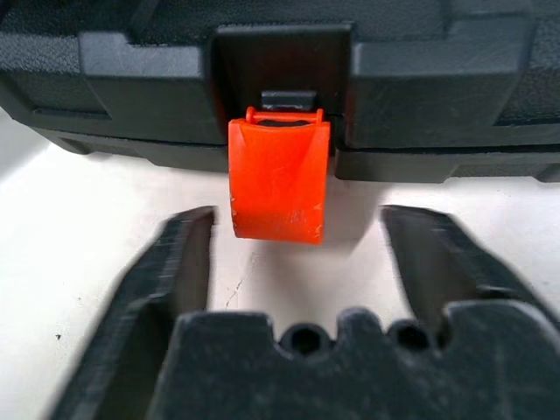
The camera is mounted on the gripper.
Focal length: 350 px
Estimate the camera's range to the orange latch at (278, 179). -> about 0.089 m
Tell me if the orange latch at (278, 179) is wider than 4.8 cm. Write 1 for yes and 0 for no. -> 0
